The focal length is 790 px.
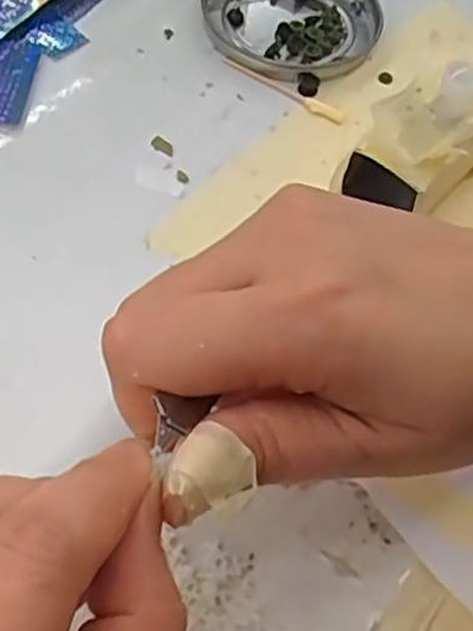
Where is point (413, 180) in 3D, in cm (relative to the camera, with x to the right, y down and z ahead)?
(6.0, -4.6, 27.1)

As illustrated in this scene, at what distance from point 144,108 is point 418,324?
0.187 metres

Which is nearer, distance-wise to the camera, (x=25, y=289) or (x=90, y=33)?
(x=25, y=289)

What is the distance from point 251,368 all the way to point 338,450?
2.9cm

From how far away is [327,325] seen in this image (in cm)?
16.3

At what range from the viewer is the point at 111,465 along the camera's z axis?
146 millimetres

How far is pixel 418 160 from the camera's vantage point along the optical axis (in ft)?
0.891

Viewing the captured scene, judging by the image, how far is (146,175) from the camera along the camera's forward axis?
29.9 cm

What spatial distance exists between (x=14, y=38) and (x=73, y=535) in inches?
10.33

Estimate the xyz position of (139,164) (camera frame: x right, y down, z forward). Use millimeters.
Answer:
(-38, -59, 302)

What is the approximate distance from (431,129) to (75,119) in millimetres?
137

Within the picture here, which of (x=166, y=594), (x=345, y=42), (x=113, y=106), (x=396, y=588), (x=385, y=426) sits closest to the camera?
(x=166, y=594)

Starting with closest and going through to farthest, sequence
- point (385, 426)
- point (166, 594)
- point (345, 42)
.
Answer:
point (166, 594) → point (385, 426) → point (345, 42)

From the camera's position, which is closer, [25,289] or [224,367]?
[224,367]

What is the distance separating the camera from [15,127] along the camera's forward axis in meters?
0.301

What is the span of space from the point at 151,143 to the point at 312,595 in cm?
17.7

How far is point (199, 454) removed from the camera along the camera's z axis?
158 mm

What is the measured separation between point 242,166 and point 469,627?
0.177 m

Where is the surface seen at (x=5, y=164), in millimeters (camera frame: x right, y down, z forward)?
(-88, -58, 292)

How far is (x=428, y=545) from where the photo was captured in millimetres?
235

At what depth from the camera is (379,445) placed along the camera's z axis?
179 mm

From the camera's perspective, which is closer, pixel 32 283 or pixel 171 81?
pixel 32 283

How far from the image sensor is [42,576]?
0.386 feet
